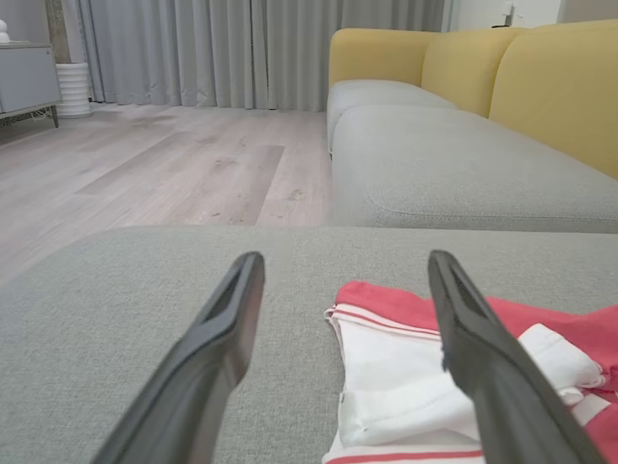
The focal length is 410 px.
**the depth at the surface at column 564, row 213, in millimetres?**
615 mm.

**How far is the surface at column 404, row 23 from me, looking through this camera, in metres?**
3.359 m.

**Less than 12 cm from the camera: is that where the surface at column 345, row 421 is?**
No.

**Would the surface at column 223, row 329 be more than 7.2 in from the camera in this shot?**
No.

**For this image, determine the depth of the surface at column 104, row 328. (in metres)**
0.303 m.

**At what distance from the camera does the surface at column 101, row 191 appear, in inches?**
65.2 in.

